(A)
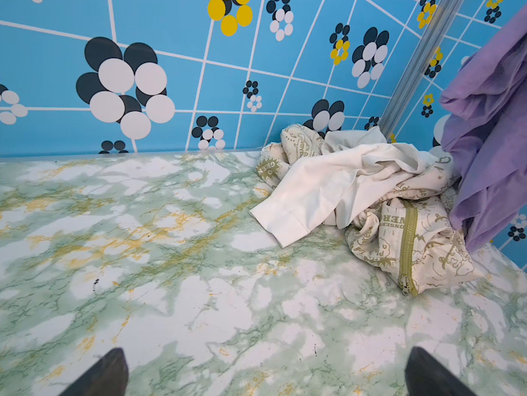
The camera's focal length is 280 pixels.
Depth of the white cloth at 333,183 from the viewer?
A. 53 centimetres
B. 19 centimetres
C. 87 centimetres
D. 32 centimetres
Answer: A. 53 centimetres
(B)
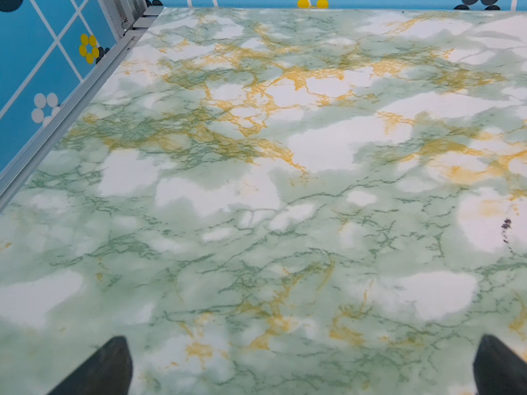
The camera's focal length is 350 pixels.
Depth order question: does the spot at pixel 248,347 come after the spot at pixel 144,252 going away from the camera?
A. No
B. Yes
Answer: A. No
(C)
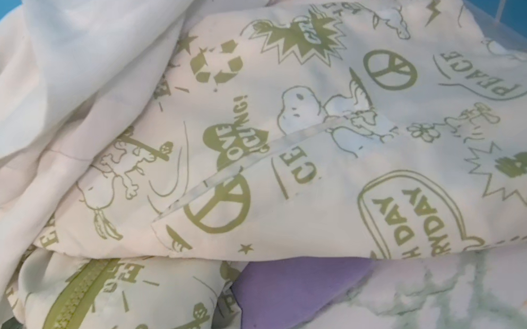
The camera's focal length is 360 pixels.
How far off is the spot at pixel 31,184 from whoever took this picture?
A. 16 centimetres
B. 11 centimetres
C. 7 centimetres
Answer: A. 16 centimetres
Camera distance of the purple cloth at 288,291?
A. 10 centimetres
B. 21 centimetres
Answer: B. 21 centimetres
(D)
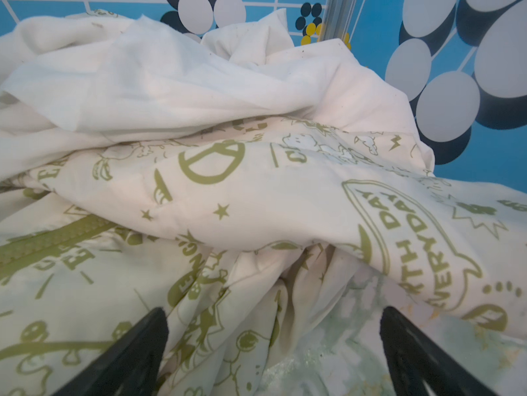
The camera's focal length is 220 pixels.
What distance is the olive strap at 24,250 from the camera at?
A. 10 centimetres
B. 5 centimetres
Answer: A. 10 centimetres
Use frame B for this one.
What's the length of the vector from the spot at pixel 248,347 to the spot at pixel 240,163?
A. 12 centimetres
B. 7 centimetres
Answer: A. 12 centimetres
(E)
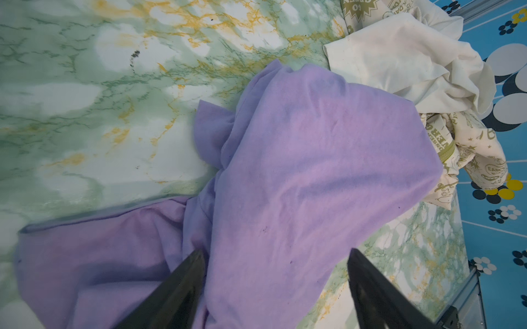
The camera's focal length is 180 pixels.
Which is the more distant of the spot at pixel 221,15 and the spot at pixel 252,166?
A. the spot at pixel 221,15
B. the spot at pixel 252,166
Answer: A. the spot at pixel 221,15
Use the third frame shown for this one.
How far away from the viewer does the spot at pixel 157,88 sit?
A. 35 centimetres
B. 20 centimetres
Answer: B. 20 centimetres
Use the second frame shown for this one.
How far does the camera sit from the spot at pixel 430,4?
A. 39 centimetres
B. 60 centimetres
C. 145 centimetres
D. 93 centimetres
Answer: A. 39 centimetres
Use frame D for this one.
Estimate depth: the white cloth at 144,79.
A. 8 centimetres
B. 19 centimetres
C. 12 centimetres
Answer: C. 12 centimetres
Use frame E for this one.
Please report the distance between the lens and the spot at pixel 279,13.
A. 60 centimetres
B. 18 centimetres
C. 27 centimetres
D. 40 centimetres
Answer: C. 27 centimetres
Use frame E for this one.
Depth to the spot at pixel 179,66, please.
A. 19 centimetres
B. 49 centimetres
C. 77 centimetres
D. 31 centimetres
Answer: A. 19 centimetres
